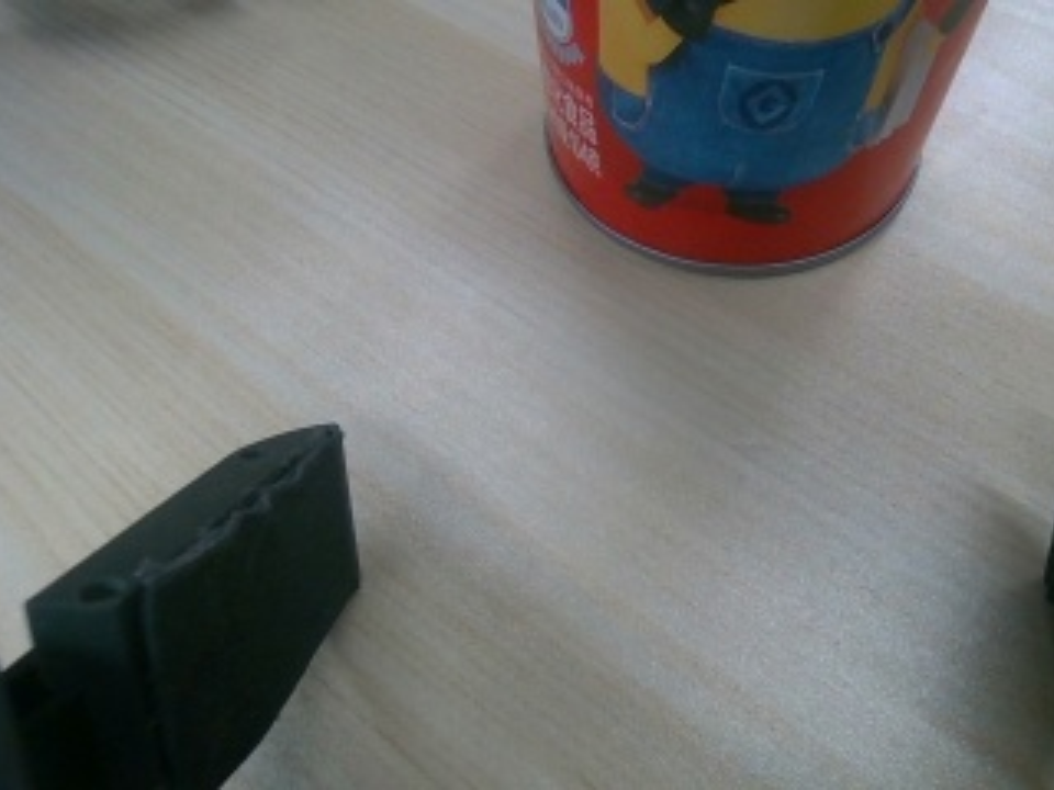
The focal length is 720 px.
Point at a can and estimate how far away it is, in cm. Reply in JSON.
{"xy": [742, 110], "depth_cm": 9.3}
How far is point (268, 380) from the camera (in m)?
0.115
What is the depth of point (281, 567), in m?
0.068
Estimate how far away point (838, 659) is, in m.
0.097
